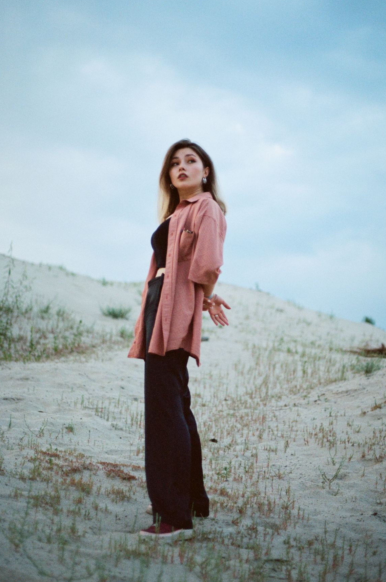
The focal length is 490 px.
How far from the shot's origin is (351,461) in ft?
16.5

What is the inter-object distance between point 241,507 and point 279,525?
0.33 meters

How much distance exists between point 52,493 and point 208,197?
7.65ft

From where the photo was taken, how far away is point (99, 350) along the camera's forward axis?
1077 cm

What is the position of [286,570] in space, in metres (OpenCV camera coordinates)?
(0.53, 1.59, 2.82)

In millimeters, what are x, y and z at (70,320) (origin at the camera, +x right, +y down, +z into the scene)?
(-3147, 761, 12509)

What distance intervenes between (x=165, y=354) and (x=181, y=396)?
1.03ft

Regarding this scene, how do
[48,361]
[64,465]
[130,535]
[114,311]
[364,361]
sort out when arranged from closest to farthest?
[130,535]
[64,465]
[48,361]
[364,361]
[114,311]

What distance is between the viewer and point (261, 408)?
758 cm

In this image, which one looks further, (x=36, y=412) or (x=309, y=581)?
(x=36, y=412)

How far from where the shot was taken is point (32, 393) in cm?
643

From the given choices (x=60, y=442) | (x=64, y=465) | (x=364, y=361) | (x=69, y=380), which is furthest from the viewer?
(x=364, y=361)

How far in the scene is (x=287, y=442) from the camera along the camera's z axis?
5.60m

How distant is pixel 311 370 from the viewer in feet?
33.9

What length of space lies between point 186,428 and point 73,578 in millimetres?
1056

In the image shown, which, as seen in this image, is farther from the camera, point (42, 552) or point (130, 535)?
point (130, 535)

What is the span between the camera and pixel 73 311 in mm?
13683

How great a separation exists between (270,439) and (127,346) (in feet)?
20.2

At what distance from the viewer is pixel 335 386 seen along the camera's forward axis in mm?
8631

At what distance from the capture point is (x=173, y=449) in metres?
3.06

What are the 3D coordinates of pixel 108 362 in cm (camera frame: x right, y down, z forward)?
(-162, 138, 940)

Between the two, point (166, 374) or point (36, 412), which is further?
point (36, 412)

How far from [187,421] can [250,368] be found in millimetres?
7152
